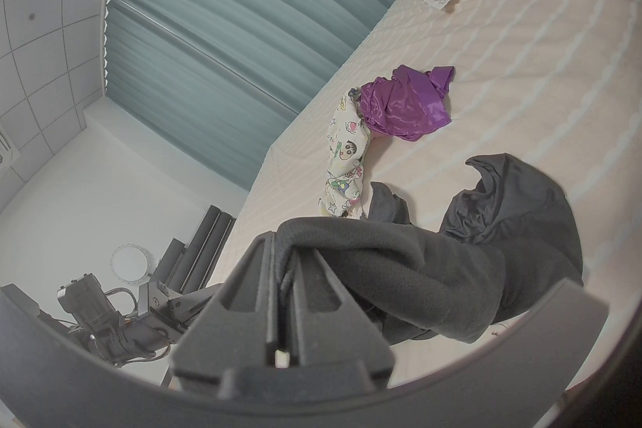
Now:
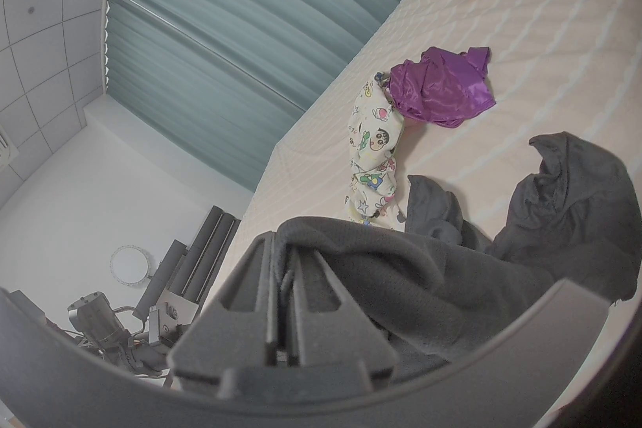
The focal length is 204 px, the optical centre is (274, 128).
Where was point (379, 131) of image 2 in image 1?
[348, 143]
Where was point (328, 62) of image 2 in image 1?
[321, 67]
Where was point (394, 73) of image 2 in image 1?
[364, 91]
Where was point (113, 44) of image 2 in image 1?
[112, 48]
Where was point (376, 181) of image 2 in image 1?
[343, 186]
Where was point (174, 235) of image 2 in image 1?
[173, 233]
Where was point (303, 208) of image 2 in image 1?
[289, 208]
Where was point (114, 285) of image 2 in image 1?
[114, 280]
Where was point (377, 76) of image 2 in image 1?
[351, 92]
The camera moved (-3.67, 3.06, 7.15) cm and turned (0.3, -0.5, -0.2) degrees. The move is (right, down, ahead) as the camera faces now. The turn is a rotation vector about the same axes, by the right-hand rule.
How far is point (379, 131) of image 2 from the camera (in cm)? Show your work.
In image 1: (348, 143)
Lens distortion: too large to triangulate
Depth by eye ~ 38.4 cm
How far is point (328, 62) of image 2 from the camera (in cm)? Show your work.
In image 1: (321, 67)
Lens distortion: small
Corrected for the turn = (321, 67) rotated by (-0.3, 0.5, 0.2) degrees = (323, 68)
Parallax in y = 68 - 62 = 6 px, too small to triangulate
Depth by eye ~ 157.8 cm
